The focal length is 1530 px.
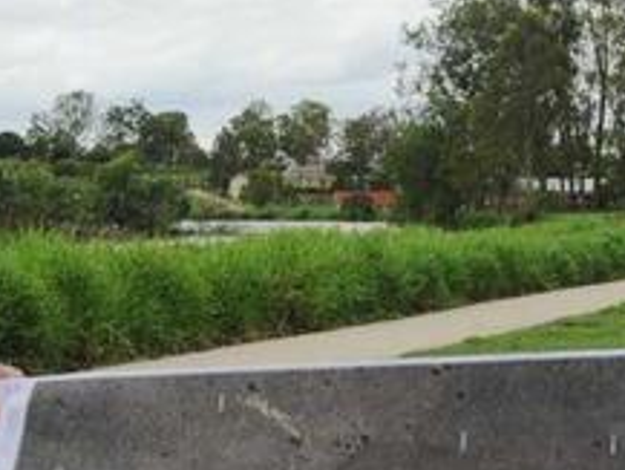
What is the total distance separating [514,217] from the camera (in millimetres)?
44430

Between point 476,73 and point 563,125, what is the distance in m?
3.90

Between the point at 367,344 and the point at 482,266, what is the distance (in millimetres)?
6116

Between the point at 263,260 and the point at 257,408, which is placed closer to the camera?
the point at 257,408

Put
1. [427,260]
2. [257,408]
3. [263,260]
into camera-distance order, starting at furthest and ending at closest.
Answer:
[427,260], [263,260], [257,408]

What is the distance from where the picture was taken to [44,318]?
37.7ft

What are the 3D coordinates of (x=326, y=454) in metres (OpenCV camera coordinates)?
(0.02, 0.26, 1.79)

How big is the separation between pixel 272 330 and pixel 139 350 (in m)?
2.29

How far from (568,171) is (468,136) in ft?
31.1

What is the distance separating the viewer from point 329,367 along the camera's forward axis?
1.83 meters

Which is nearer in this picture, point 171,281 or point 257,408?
point 257,408

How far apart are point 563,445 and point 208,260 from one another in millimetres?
12798

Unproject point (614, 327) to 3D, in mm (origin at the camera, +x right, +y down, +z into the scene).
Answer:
(2960, 902, 14822)

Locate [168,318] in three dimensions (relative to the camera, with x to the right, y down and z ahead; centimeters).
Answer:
(-122, 71, 1309)

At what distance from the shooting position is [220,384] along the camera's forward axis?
1908mm

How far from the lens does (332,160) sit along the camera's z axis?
251 ft

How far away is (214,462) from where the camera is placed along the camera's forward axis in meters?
1.87

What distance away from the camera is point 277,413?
6.03 ft

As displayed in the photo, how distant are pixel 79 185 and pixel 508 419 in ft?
69.6

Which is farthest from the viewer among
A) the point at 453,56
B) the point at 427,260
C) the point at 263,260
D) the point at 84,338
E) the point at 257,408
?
the point at 453,56

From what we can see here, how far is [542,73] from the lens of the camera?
53.7m

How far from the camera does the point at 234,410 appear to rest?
1876mm
